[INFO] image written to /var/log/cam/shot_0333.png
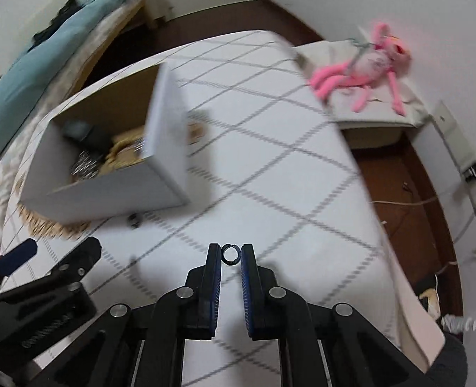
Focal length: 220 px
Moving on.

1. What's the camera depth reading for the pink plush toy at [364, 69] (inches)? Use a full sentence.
The camera is separated from the pink plush toy at [364, 69] by 19.5 in.
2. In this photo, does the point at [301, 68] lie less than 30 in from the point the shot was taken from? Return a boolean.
True
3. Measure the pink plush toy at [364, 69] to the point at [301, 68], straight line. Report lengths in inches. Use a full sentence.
The pink plush toy at [364, 69] and the point at [301, 68] are 12.9 in apart.
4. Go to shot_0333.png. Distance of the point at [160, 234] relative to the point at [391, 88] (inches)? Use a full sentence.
The point at [391, 88] and the point at [160, 234] sit about 27.8 in from each other.
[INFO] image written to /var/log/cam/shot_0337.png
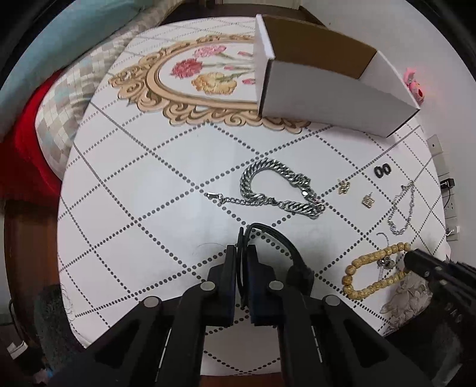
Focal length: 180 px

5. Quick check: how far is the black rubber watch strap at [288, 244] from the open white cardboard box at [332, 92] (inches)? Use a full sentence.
In the real scene, the black rubber watch strap at [288, 244] and the open white cardboard box at [332, 92] are separated by 5.3 in, point to point.
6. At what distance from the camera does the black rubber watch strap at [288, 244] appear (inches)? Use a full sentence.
Measured from the camera, the black rubber watch strap at [288, 244] is 5.1 in away.
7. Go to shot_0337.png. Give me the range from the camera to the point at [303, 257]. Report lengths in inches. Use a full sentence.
From where the picture was taken, the point at [303, 257] is about 5.5 in away.
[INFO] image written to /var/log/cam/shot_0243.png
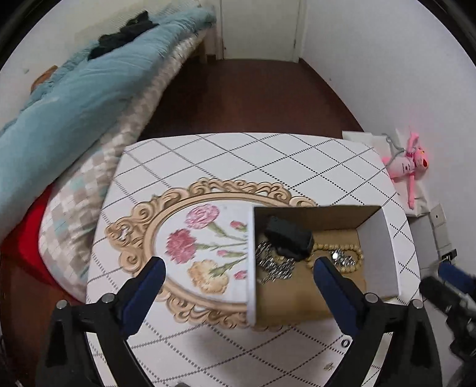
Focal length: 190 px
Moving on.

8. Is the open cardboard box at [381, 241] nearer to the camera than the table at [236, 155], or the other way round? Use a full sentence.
Of the table at [236, 155] and the open cardboard box at [381, 241], the shallower in depth is the open cardboard box.
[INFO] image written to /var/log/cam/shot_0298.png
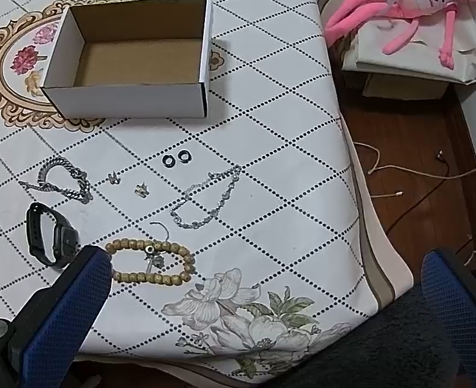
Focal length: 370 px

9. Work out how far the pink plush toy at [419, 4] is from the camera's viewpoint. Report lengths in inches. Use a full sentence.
The picture puts the pink plush toy at [419, 4] at a depth of 28.3 in.
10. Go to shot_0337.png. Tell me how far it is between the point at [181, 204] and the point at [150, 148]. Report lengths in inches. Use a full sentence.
The vector from the point at [181, 204] to the point at [150, 148] has a length of 2.6 in.
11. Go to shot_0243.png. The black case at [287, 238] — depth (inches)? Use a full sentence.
The z-distance from the camera to the black case at [287, 238] is 7.7 in.
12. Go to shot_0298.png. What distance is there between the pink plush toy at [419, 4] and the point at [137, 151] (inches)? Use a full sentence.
The pink plush toy at [419, 4] and the point at [137, 151] are 29.1 in apart.
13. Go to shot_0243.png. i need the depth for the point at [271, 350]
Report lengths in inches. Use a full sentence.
The distance from the camera to the point at [271, 350] comes out to 6.5 in.
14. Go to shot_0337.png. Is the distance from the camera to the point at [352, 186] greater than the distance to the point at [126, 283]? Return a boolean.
True
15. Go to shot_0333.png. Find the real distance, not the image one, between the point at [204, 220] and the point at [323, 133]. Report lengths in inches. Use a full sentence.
Measured in 3D, the distance from the point at [204, 220] to the point at [323, 133] is 5.3 in.
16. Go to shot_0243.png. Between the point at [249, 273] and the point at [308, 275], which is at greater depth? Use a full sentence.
Of the point at [249, 273] and the point at [308, 275], the one sitting further away is the point at [308, 275].
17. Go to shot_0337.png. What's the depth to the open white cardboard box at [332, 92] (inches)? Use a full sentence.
The estimated depth of the open white cardboard box at [332, 92] from the camera is 4.9 in.
